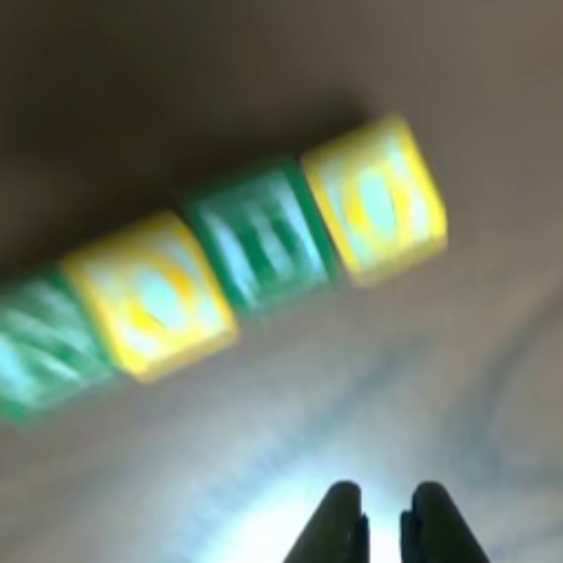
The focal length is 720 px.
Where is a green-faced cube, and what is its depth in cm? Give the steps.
Pixel: (253, 216)
Endpoints: (239, 181), (286, 300)
Span in the image = √((286 - 239)² + (300 - 181)²) = 128 px
Physical span ≈ 3.2 cm
Depth = focal length × physical span / span in the image = 720 × 3.2 / 128 = 18.0 cm
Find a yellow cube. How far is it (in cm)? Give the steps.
Pixel: (366, 171)
Endpoints: (326, 224), (429, 178)
Span in the image = √((429 - 326)² + (224 - 178)²) = 113 px
Physical span ≈ 3.0 cm
Depth = focal length × physical span / span in the image = 720 × 3.0 / 113 = 19.1 cm
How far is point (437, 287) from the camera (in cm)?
22.1
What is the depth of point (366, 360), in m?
0.22
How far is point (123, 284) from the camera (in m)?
0.17
